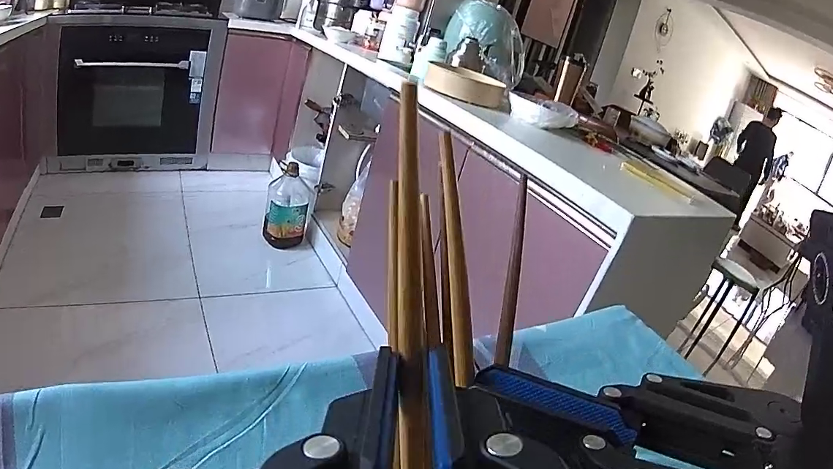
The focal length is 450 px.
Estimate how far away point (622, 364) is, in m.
0.447
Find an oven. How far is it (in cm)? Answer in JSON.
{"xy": [137, 90], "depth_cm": 175.3}
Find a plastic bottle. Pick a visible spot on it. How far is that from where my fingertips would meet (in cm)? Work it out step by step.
Where the fingertips would meet: pixel (411, 361), depth ≈ 13.1 cm
Plastic bottle: pixel (287, 212), depth ≈ 171.0 cm
Ahead = object depth − fingertip depth = 171.0 − 13.1 = 157.9 cm
Right of the fingertips ≈ -48.4 cm
Down from the fingertips ≈ -15.7 cm
Distance = √(ahead² + right² + down²) = √(157.9² + (-48.4)² + (-15.7)²) = 165.9 cm
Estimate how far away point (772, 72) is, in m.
4.597
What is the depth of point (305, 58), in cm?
191.3
